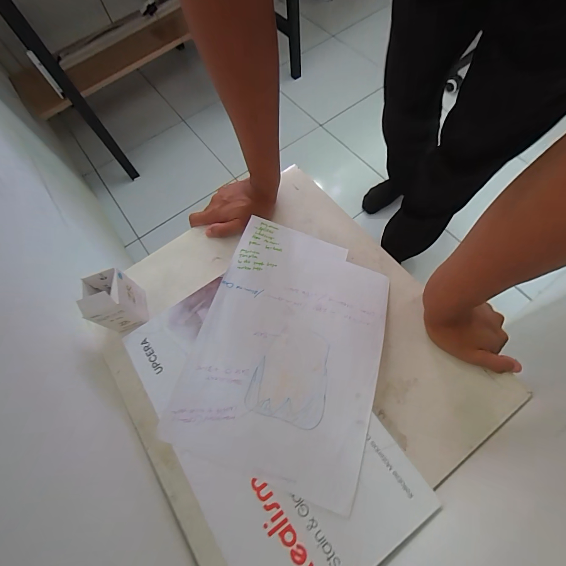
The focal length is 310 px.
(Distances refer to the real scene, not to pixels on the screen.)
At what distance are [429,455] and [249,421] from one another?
0.200 m

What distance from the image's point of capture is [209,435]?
32.2 cm

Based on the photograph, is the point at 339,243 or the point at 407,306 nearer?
the point at 407,306

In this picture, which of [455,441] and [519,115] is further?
[519,115]

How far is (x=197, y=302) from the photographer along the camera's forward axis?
1.256ft

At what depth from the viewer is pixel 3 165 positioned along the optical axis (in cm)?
50.7

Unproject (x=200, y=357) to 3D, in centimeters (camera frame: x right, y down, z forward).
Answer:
(-9.5, 8.6, 35.5)

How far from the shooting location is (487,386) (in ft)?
1.171

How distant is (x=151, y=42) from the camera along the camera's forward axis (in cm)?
117.3

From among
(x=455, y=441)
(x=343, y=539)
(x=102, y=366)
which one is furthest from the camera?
(x=102, y=366)

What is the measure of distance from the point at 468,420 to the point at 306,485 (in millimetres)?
194

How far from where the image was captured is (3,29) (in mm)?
1040

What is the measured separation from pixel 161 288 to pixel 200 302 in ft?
0.292

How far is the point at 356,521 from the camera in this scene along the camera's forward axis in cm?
28.4

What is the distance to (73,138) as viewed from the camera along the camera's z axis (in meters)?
1.234

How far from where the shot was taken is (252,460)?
0.312 metres

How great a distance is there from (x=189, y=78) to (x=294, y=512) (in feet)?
5.503

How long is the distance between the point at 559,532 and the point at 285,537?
0.737 feet

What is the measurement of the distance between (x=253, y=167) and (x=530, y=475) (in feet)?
1.443

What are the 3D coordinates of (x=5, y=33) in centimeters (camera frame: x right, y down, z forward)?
(-95.1, -85.5, 104.9)

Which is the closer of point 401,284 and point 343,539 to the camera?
point 343,539

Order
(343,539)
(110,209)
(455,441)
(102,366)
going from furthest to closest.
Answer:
1. (110,209)
2. (102,366)
3. (455,441)
4. (343,539)

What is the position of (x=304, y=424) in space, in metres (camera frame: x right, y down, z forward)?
(0.022, 0.147, 0.319)
